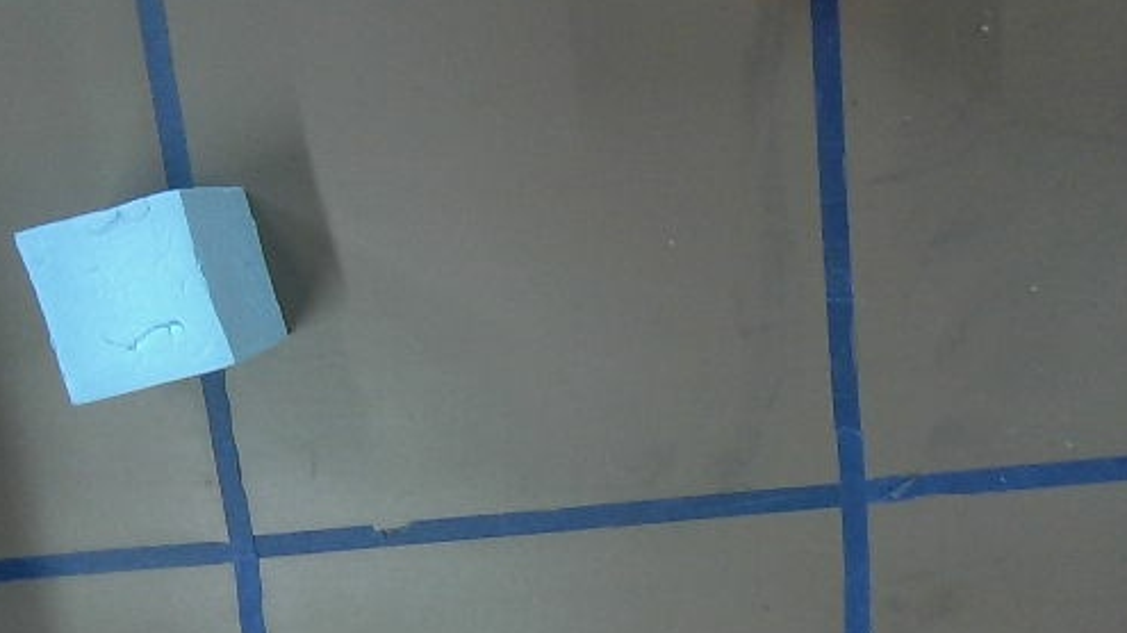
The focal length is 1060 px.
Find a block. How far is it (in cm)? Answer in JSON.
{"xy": [151, 285], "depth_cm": 34.8}
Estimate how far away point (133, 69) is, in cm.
39.0
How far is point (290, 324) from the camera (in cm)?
40.9
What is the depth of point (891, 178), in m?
0.386
